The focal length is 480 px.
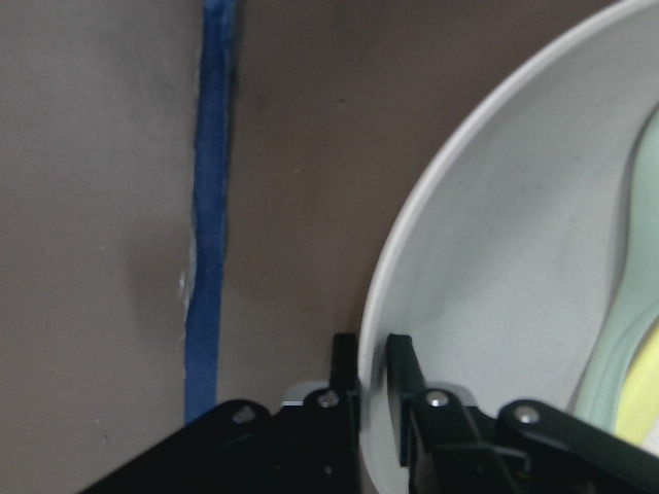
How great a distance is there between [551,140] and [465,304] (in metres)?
0.056

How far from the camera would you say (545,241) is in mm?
152

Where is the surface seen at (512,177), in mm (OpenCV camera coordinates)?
(50, -20, 139)

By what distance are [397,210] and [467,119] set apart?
0.032m

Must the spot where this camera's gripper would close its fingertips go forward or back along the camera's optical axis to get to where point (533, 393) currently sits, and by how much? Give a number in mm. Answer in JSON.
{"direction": "forward", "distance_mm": 22}

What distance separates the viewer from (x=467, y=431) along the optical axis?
0.097 meters

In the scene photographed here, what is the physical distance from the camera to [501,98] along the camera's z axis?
13.0 centimetres

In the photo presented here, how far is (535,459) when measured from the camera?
0.100m

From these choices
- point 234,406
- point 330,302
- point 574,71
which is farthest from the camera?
point 330,302

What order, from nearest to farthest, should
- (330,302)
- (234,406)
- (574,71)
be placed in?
(234,406)
(574,71)
(330,302)

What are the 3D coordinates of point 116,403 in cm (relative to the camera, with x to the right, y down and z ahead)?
(-7.0, 5.1, 15.3)

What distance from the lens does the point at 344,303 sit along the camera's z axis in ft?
0.509

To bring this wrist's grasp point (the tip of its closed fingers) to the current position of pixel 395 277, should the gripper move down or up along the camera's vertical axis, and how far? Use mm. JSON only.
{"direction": "up", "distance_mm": 29}

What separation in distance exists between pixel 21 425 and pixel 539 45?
0.622 feet

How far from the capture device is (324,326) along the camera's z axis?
6.21 inches

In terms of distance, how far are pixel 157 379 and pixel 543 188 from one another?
0.132m

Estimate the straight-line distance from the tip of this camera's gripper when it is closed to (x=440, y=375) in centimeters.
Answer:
2.4

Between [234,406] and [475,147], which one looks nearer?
[234,406]

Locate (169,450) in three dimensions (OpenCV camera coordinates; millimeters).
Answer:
(-33, 40, 95)

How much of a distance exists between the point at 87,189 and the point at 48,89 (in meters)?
0.025

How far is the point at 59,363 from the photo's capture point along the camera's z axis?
0.467 ft

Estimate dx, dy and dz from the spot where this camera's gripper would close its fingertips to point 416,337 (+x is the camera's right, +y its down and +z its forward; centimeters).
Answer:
(1.3, -1.0, -0.7)

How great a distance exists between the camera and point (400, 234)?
0.457ft

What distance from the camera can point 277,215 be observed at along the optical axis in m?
0.136

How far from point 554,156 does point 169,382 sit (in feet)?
0.448

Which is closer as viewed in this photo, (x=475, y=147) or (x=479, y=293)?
(x=475, y=147)

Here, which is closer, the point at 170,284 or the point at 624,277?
the point at 170,284
